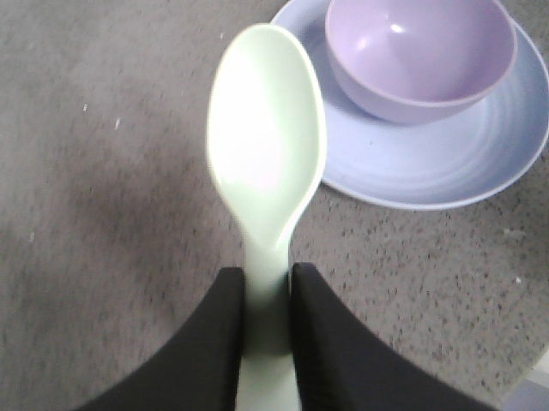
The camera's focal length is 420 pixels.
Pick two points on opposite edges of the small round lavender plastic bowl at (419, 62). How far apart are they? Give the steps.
Real span ≈ 12.0 cm
Edges: (330, 62), (513, 62)
Span in pixels = 513 - 330 = 183 px
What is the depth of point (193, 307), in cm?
27.6
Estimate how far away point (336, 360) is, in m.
0.072
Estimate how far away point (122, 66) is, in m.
0.365
